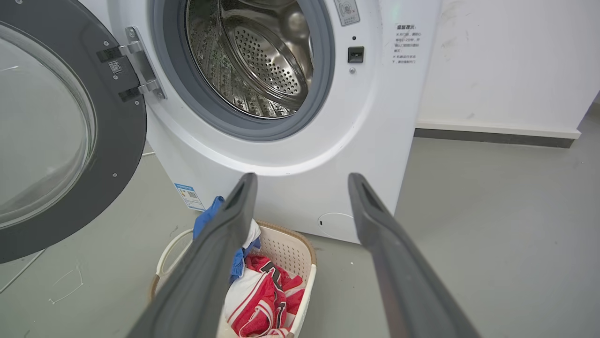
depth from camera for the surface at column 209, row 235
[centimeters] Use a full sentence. The surface at column 209, row 235 sits 8 cm from the camera.
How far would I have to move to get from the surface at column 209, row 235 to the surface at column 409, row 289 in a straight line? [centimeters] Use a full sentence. Measured point to point, the surface at column 209, row 235 and the surface at column 409, row 289 are 6 cm apart.
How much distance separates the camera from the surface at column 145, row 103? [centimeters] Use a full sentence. The picture puts the surface at column 145, row 103 at a depth of 51 cm.
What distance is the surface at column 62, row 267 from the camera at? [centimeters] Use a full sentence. Looking through the camera, the surface at column 62, row 267 is about 68 cm away.
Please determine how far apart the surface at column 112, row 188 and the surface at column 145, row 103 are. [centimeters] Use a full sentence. The straight-line distance between the surface at column 112, row 188 and the surface at column 145, row 103 is 20 cm.
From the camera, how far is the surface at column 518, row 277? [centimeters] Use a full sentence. The camera sees the surface at column 518, row 277 at a depth of 52 cm.
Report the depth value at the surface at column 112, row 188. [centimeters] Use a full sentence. The camera sees the surface at column 112, row 188 at a depth of 47 cm.
